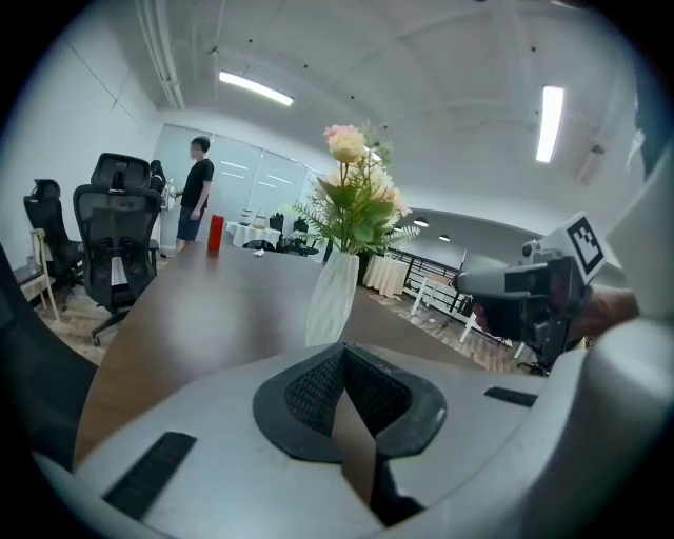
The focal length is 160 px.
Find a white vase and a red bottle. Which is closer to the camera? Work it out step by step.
White vase: at (331, 303), depth ~ 24.6 cm
Red bottle: at (216, 221), depth ~ 66.4 cm
Comparison: 24.6 < 66.4
Closer: white vase
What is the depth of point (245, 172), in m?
2.70
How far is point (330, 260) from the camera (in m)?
0.25
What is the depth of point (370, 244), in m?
0.22
